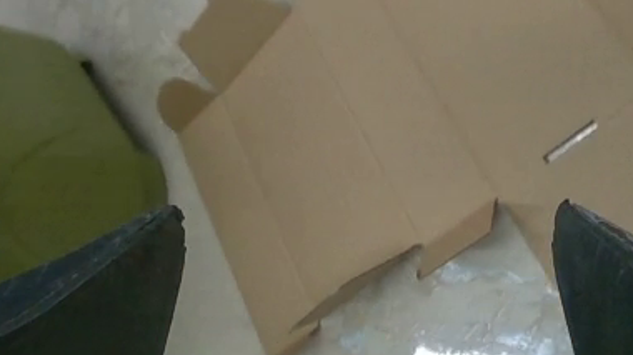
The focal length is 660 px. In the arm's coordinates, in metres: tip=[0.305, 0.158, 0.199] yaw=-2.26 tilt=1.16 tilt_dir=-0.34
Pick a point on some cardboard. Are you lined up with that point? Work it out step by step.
Cardboard: at (508, 37)
Where the gripper would land if it went straight down: (624, 230)
Offset right in the picture ≈ -0.049 m
Offset up in the picture ≈ 0.097 m
Picture right, in the arm's axes = (cos(yaw), sin(yaw)) = (cos(-2.26), sin(-2.26)) = (-0.636, -0.772)
Picture up, in the arm's axes = (-sin(yaw), cos(yaw)) = (0.772, -0.636)
Move = offset right · picture right + offset up · picture up = -0.049 · (-0.636, -0.772) + 0.097 · (0.772, -0.636) = (0.106, -0.024) m
Target = tip + move = (0.305, 0.158) + (0.106, -0.024) = (0.411, 0.134) m
Length of the move = √(0.106² + (-0.024)²) = 0.109 m
Lined up (within 0.02 m)? 0.109 ≥ 0.02, so no
